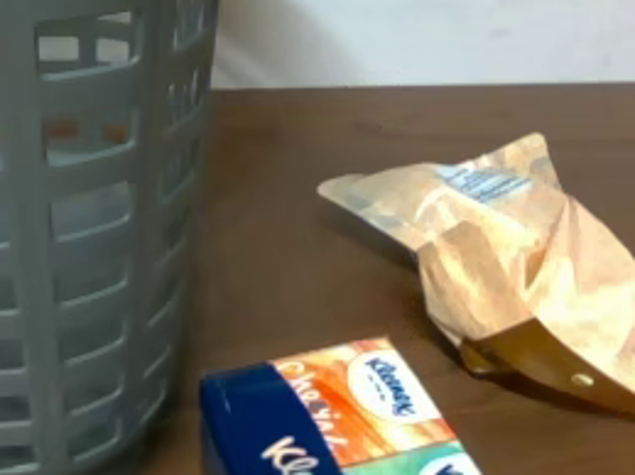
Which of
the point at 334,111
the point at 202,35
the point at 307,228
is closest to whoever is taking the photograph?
the point at 202,35

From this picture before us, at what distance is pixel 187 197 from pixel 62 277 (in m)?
0.05

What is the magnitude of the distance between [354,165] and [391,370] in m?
0.26

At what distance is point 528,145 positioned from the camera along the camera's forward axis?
18.32 inches

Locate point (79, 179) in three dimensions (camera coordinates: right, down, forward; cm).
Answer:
(-5.9, -1.4, 19.0)

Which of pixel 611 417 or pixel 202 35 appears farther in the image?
pixel 611 417

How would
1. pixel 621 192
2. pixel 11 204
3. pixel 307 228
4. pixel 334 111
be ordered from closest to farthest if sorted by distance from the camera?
pixel 11 204, pixel 307 228, pixel 621 192, pixel 334 111

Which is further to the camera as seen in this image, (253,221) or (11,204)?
(253,221)

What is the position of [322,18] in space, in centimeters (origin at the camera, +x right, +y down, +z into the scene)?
(0.2, -16.8, 60.4)

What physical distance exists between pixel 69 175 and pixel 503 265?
0.21m

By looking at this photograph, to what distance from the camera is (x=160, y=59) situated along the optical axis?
0.19 metres

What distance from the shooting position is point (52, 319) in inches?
8.30

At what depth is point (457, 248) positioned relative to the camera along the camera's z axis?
34.5 centimetres

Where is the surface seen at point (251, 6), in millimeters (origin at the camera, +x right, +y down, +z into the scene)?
(-51, -175, 588)

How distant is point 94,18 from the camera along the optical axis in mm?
169

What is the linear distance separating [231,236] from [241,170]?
7.6 centimetres

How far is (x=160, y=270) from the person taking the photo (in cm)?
23.8

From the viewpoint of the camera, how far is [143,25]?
17.6 centimetres

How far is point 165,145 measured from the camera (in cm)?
20.6

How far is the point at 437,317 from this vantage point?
13.75 inches

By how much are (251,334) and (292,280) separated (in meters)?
0.05

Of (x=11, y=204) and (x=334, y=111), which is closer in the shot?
(x=11, y=204)

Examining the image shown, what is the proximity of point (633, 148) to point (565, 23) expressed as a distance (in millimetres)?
130
